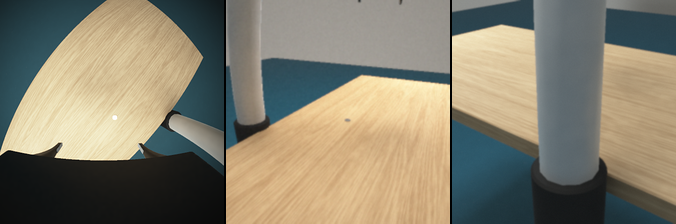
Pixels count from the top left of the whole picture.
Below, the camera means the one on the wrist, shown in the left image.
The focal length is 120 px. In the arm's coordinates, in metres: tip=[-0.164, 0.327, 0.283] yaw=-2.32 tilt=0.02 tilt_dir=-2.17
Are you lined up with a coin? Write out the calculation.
Coin: pixel (114, 117)
Spot straight below the gripper: (98, 108)
Gap right in the picture ≈ 0.060 m
Gap up in the picture ≈ -0.032 m
Picture right, in the arm's axes = (cos(yaw), sin(yaw)) = (cos(-2.32), sin(-2.32)) = (-0.681, -0.732)
Picture up, in the arm's axes = (-sin(yaw), cos(yaw)) = (0.732, -0.681)
Move = gap right × picture right + gap up × picture up = 0.060 × (-0.681, -0.732) + (-0.032) × (0.732, -0.681) = (-0.064, -0.022) m
Target = tip + move = (-0.164, 0.327) + (-0.064, -0.022) = (-0.228, 0.305) m
Distance to move = √((-0.064)² + (-0.022)²) = 0.068 m
Lined up (within 0.02 m)? 0.068 ≥ 0.02, so no
